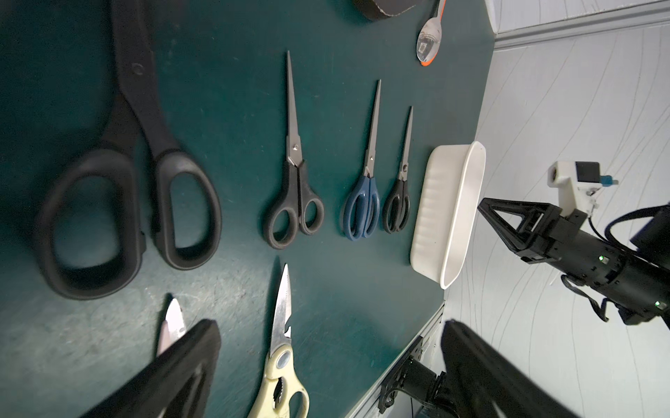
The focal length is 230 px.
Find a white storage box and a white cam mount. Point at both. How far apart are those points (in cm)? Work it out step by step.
White storage box: pixel (454, 170), depth ≈ 37.0 cm
White cam mount: pixel (575, 177), depth ≈ 31.7 cm
Gap in the image plane ≈ 13.8 cm
Depth gap = 37.0 − 31.7 = 5.3 cm
Straight-line distance = √(gap in the image plane² + depth gap²) = √(13.8² + 5.3²) = 14.8 cm
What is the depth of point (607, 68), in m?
0.523
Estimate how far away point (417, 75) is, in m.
0.323
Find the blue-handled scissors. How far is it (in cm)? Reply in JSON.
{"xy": [361, 206], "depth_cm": 26.6}
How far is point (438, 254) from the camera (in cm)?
38.3
